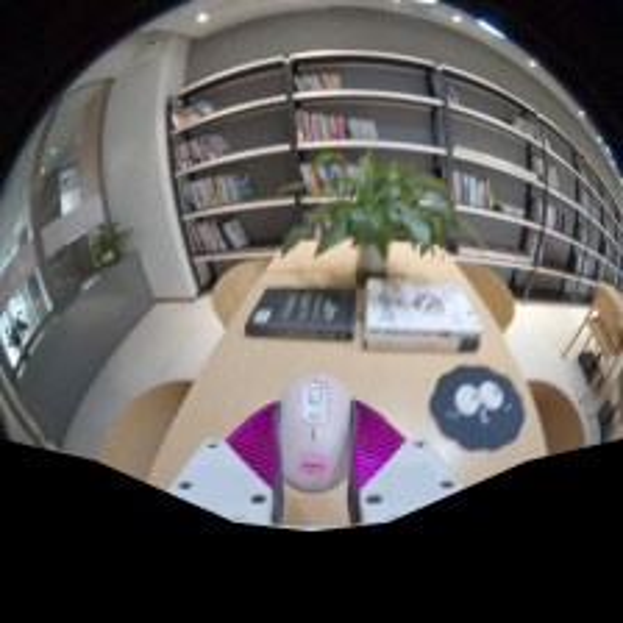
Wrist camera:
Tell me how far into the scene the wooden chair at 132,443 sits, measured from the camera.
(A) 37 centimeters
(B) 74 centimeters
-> (A)
